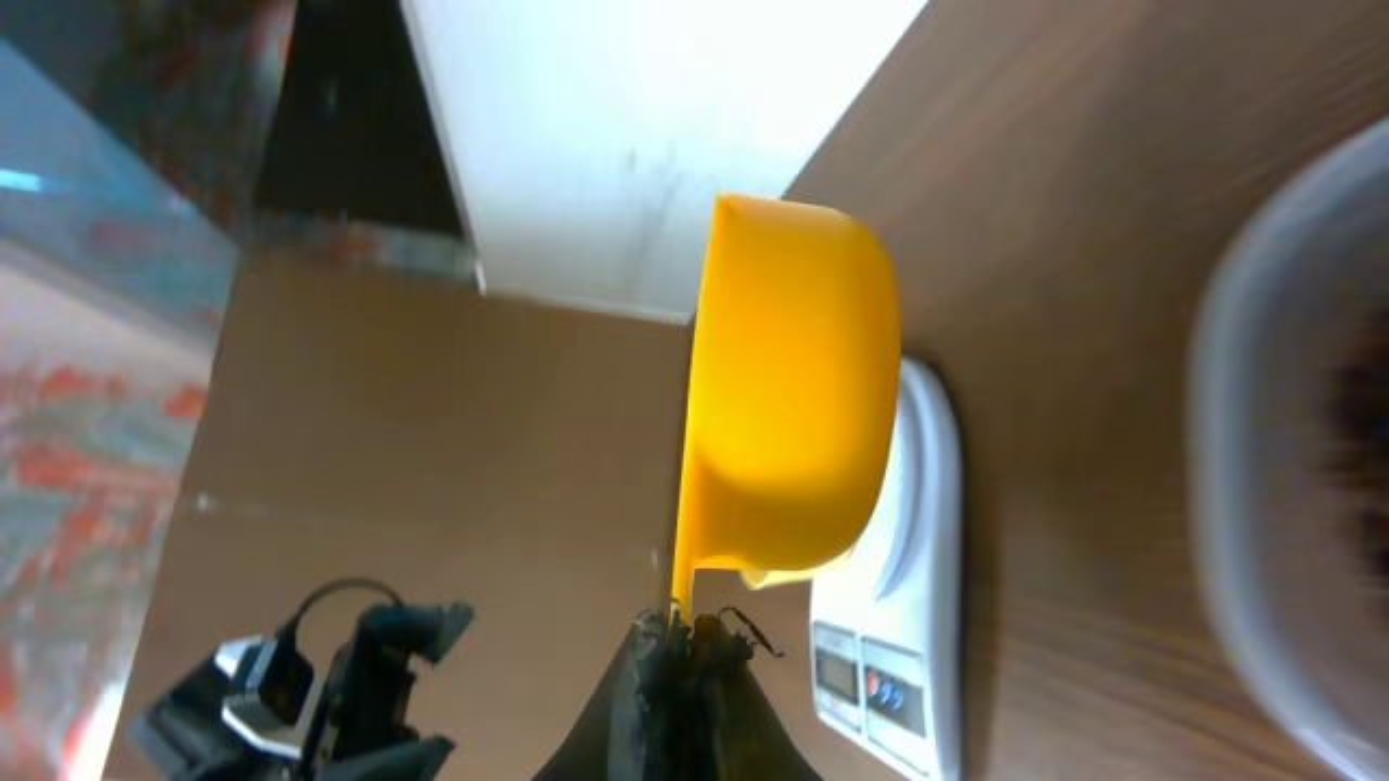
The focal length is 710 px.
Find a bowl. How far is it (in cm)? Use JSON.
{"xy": [1298, 289], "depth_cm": 13.9}
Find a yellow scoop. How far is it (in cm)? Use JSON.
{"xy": [797, 317], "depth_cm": 9.6}
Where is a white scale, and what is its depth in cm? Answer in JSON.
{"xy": [884, 597], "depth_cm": 37.4}
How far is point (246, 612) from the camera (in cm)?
105.7
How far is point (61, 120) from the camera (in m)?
1.15
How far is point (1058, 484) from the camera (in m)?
0.29
